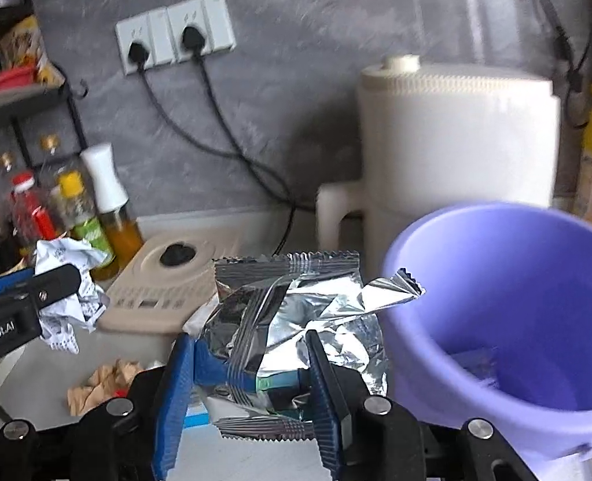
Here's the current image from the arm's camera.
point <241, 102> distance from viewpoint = 48 cm
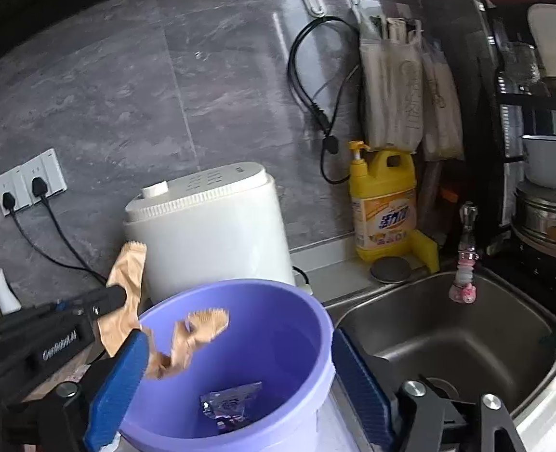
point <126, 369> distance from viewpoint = 8 cm
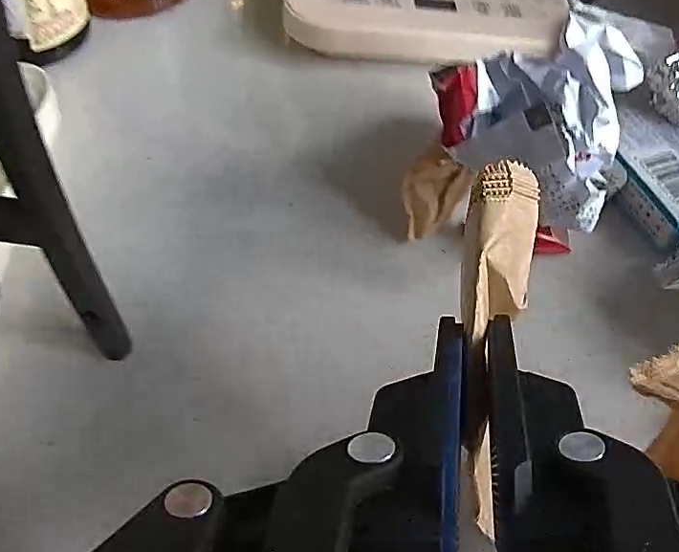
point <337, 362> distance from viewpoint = 20 cm
